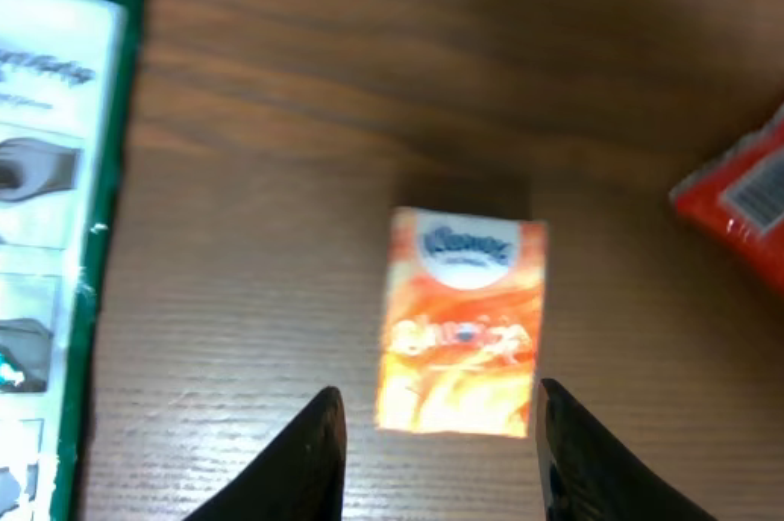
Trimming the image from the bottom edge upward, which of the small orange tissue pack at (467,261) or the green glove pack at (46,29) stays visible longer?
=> The green glove pack.
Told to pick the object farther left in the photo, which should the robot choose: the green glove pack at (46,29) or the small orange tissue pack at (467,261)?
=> The green glove pack.
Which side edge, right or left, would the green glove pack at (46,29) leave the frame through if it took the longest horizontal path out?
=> Right.
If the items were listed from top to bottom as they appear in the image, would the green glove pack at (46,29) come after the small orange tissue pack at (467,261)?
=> No.
